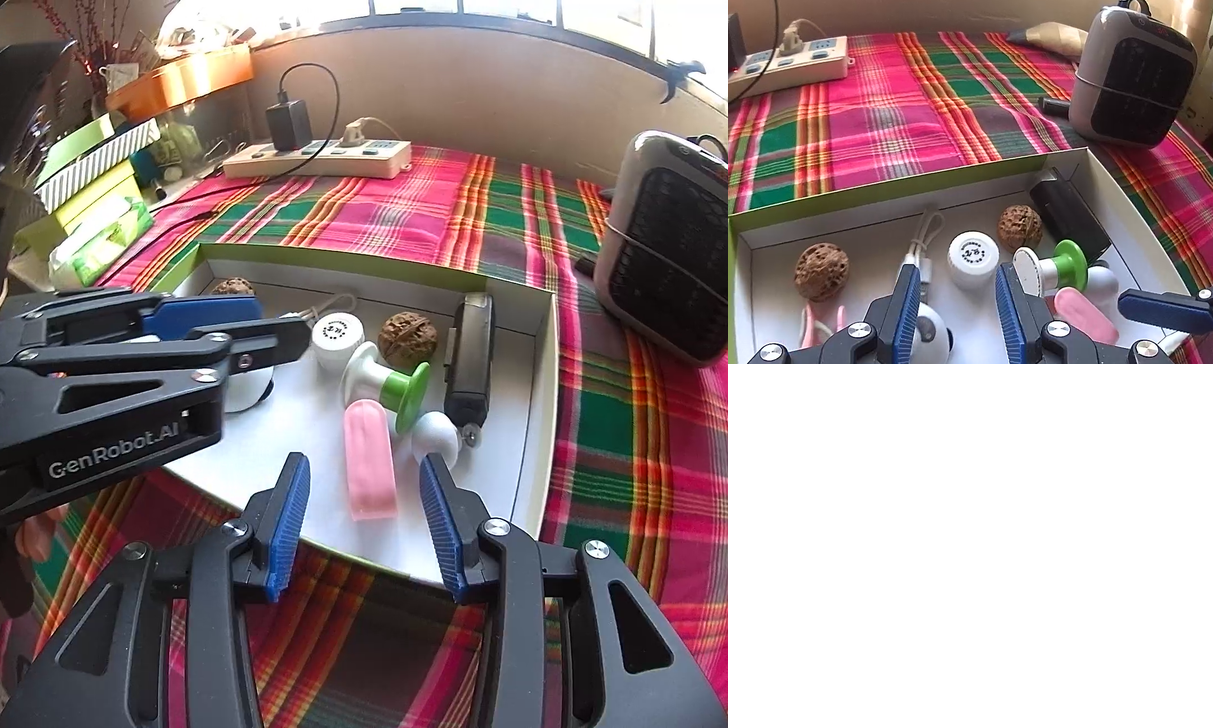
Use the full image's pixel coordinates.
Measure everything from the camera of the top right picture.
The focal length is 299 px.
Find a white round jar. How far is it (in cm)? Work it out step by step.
Location: (973, 258)
Opposite edges: (959, 287), (983, 233)
Apparent span = sqrt((983 - 959)^2 + (287 - 233)^2) = 59 px
True span: about 3.2 cm
Depth = focal length * true span / apparent span = 299 * 3.2 / 59 = 16.2 cm
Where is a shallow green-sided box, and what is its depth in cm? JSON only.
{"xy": [879, 196], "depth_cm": 16.4}
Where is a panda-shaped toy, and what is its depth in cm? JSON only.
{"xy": [927, 343], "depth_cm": 12.3}
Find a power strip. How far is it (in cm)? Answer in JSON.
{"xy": [803, 71], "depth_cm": 27.2}
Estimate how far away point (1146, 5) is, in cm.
20.6
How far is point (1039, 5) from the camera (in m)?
0.469
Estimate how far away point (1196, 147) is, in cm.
31.4
